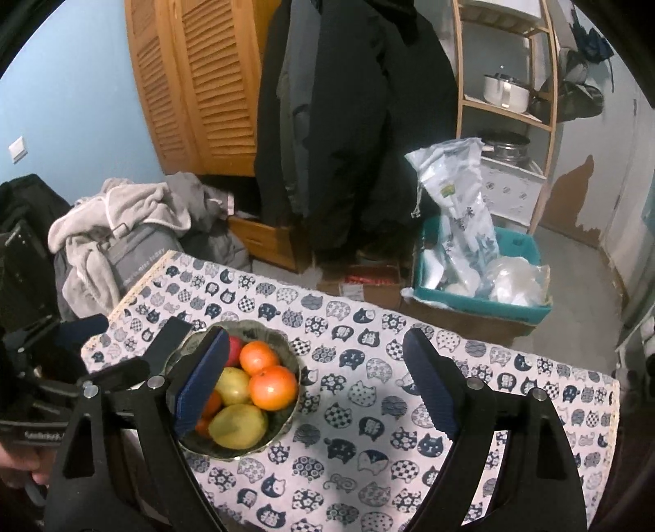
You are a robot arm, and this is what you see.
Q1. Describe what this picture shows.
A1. A gripper reaches over a table with a cat-patterned cloth and a bowl of fruit, with hanging dark clothes, a louvered wooden cabinet and a shelf rack behind it.

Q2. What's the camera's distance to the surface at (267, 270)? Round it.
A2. 1.09 metres

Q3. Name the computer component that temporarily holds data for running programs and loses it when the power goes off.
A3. RAM

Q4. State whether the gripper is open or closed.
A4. Wide open

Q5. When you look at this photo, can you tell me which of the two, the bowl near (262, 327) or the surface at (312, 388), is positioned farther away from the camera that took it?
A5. the bowl near (262, 327)

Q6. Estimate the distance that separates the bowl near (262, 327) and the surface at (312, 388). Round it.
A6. 0.15 metres

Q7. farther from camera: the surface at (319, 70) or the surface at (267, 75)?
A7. the surface at (267, 75)

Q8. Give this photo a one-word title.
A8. Fruit

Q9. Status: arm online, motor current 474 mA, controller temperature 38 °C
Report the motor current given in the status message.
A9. The motor current is 474 mA.

